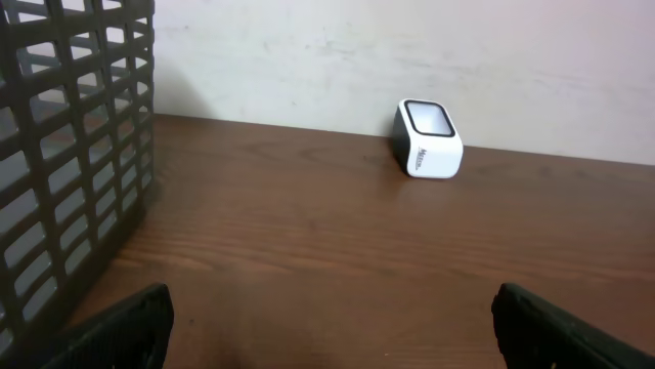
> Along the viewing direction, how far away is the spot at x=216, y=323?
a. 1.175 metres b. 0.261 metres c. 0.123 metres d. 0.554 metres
b. 0.261 metres
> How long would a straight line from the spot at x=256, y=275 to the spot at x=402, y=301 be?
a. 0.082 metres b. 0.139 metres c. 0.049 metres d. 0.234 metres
b. 0.139 metres
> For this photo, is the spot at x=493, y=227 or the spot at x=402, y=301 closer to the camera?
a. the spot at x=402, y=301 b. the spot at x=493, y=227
a. the spot at x=402, y=301
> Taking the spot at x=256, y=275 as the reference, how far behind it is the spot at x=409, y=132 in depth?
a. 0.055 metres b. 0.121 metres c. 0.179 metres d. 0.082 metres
c. 0.179 metres
